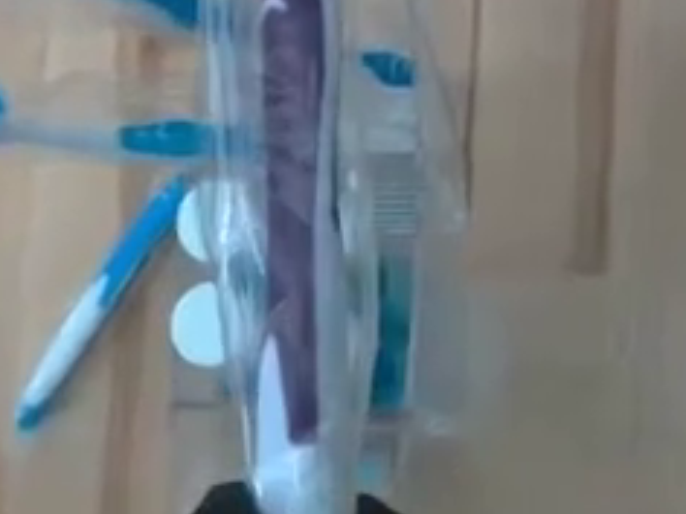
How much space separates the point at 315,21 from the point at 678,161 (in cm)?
23.8

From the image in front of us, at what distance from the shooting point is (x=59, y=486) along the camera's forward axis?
0.347 metres

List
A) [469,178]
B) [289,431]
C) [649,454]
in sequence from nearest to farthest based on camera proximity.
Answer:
[289,431] < [649,454] < [469,178]

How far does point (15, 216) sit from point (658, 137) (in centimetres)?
24.0

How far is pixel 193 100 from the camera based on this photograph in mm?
365

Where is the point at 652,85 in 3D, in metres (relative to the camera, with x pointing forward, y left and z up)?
(0.321, -0.096, 0.053)

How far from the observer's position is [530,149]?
1.074ft

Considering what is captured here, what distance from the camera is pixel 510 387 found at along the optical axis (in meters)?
0.312

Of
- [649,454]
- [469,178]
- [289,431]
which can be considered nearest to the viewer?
[289,431]

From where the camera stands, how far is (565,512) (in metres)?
0.300

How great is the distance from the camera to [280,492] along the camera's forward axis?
88 mm

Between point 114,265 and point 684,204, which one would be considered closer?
point 684,204

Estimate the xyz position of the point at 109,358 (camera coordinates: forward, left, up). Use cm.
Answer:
(35.3, 9.0, -3.9)

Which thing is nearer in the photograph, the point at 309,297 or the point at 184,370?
the point at 309,297

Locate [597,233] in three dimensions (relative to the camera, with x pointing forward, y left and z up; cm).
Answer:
(31.6, -7.9, 0.6)

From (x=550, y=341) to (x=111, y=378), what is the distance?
0.160 meters

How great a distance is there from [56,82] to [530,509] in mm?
248

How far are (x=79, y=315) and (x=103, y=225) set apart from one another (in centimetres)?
3.7

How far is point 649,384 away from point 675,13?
0.118 metres

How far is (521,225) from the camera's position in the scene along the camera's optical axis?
12.71 inches

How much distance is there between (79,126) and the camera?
24.3 centimetres

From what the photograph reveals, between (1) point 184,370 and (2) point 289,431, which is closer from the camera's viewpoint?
(2) point 289,431

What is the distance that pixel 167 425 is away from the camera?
1.118ft
